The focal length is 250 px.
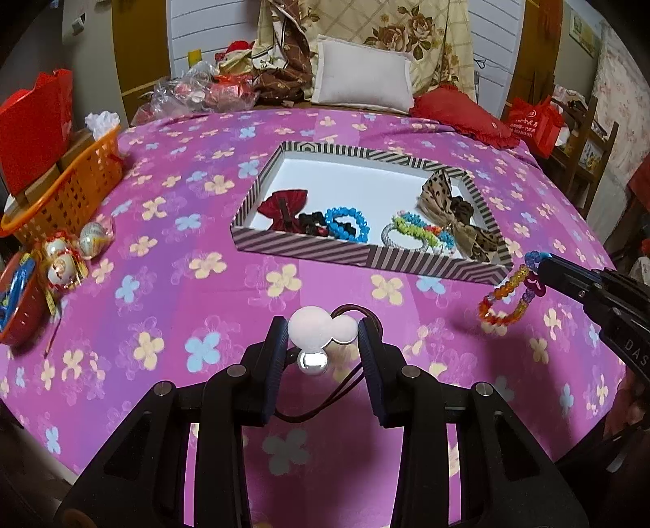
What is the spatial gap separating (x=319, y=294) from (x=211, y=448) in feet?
0.660

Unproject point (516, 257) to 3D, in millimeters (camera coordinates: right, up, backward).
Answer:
(295, 13, -296)

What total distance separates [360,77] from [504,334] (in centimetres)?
95.5

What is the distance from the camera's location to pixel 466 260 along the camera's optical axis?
233mm

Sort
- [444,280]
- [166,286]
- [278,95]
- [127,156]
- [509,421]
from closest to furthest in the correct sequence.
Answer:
[509,421], [166,286], [444,280], [127,156], [278,95]

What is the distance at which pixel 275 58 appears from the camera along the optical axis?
710 millimetres

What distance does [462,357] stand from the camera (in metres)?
0.204

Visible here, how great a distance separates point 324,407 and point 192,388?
134 millimetres

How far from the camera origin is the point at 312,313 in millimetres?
126

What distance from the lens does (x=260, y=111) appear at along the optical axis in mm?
621

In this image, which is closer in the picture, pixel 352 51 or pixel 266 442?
pixel 266 442

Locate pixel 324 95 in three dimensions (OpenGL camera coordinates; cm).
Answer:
(1.2, 63.0, -77.0)

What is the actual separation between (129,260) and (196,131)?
447 millimetres

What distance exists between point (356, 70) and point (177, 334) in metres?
1.021

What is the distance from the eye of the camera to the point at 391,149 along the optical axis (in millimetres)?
474

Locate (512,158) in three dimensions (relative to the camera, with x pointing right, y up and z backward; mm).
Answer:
(616, 347, -580)

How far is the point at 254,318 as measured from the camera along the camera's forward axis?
224mm

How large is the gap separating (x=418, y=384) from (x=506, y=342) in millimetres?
227

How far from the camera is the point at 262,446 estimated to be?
15.2 centimetres

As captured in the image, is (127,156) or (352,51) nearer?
(127,156)

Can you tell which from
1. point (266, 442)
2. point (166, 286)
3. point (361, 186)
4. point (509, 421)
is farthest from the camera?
point (361, 186)

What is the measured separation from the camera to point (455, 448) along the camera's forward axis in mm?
147

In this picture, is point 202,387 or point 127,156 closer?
point 202,387
